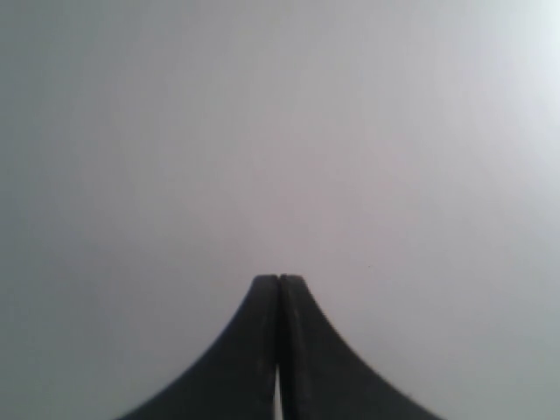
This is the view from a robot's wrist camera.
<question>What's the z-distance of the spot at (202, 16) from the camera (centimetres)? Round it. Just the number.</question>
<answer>72</answer>
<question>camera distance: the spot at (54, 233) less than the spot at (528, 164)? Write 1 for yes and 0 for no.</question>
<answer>1</answer>
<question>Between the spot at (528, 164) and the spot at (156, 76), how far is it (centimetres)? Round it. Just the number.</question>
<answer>67</answer>
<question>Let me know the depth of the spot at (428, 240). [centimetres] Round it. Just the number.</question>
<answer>77</answer>
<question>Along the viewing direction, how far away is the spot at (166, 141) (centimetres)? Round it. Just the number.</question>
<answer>70</answer>
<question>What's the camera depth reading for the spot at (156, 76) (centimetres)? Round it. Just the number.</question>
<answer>70</answer>
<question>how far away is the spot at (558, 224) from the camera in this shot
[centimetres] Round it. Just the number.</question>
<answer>80</answer>
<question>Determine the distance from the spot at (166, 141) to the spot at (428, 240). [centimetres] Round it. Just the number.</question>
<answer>48</answer>
